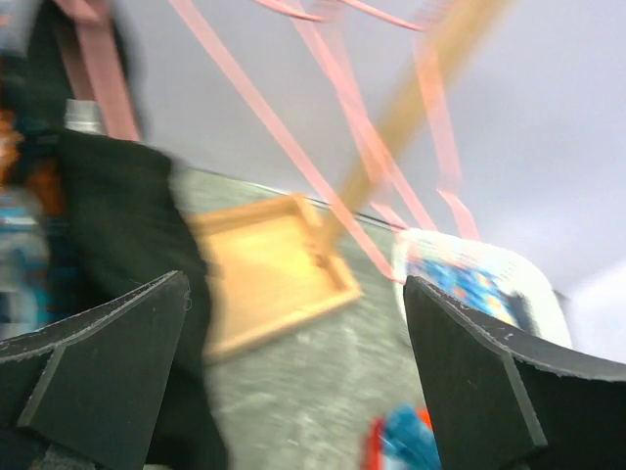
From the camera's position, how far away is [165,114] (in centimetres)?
70.0

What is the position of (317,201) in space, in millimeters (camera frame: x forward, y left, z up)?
(833, -12, 79)

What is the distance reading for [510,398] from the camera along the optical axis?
70 millimetres

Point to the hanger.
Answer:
(102, 78)

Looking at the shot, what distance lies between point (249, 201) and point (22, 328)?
22.74 inches

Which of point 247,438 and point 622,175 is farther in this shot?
point 622,175

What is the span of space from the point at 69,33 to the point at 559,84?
61.7 cm

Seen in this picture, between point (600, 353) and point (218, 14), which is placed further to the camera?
point (600, 353)

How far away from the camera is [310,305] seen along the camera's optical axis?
0.69 metres

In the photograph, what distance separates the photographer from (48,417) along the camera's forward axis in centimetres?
7.1

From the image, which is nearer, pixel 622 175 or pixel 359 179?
pixel 359 179

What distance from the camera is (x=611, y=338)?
80.7cm

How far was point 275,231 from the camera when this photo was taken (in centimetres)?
75.0

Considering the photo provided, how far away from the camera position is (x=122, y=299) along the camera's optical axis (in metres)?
0.11

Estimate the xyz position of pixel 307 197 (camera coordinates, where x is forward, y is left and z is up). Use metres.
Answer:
(0.826, 0.009, 0.086)

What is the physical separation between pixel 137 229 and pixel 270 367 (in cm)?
45.3

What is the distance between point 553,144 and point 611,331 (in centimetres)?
46.4

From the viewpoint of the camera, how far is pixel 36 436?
0.227 ft
